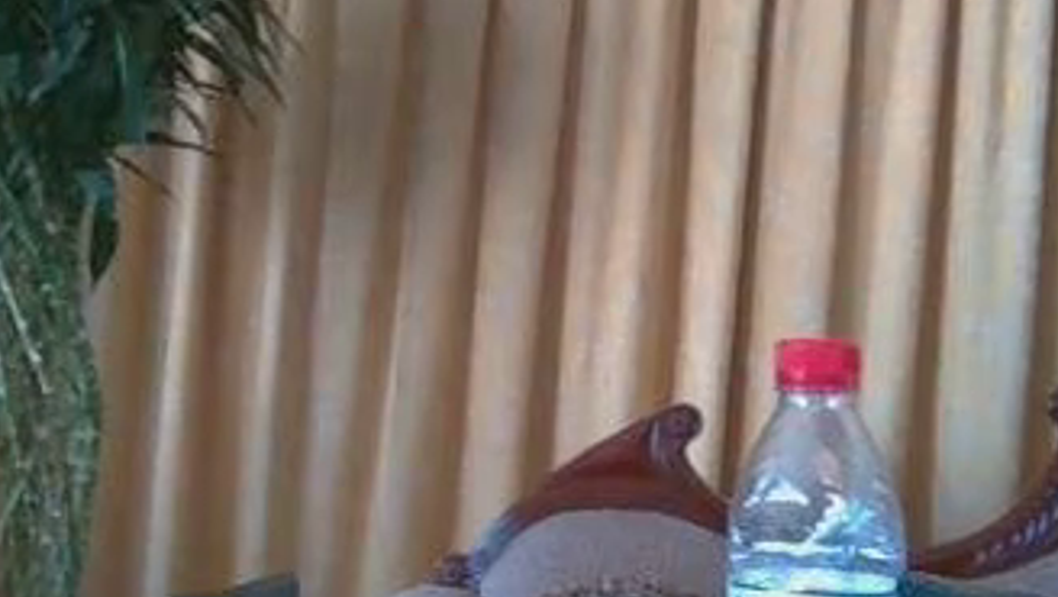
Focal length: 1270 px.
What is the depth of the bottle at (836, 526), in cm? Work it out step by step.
Real span ≈ 6.3 cm
Endpoints: (730, 526), (901, 526)
Apparent span = 901 − 730 = 171 px
Depth = focal length × real span ÷ apparent span = 1270 × 6.3 ÷ 171 = 46.8 cm
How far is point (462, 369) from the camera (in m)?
2.518
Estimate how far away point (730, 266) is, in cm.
240.7
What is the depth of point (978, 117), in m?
2.340
